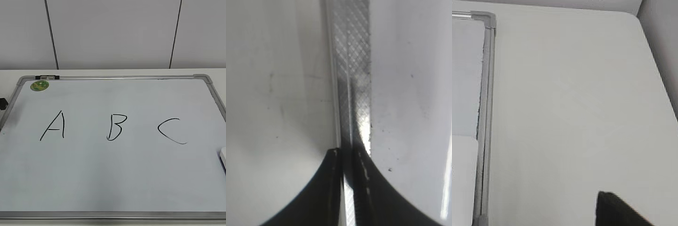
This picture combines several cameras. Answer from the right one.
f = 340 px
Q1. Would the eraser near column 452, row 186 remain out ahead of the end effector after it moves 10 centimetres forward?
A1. Yes

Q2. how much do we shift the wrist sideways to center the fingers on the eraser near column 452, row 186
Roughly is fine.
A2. The TCP must translate sideways to align with the eraser near column 452, row 186, by 7 centimetres left.

